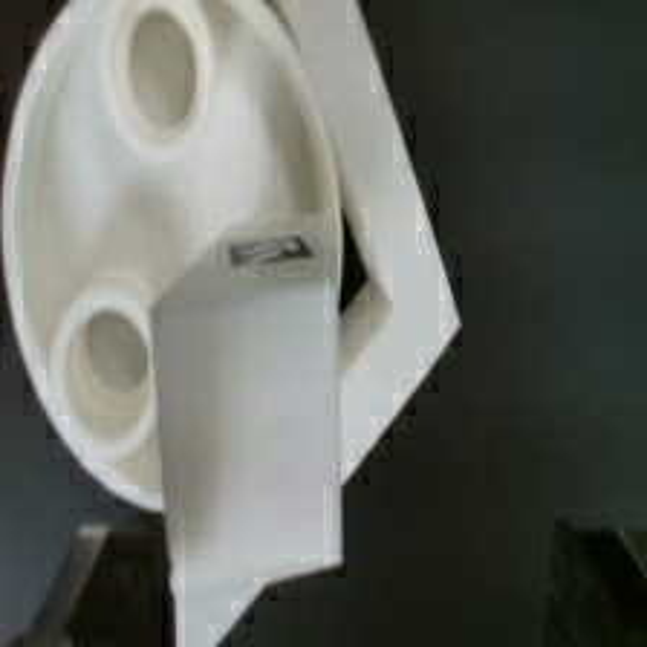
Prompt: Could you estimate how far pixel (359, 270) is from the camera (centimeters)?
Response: 18.9 centimeters

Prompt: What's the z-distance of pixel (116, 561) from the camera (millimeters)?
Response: 74 millimeters

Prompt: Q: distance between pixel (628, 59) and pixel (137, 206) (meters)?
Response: 0.213 meters

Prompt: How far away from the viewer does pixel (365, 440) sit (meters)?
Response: 0.167 meters

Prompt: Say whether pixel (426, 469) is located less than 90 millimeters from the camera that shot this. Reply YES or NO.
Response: NO

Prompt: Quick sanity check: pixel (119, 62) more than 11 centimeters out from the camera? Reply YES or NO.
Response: YES

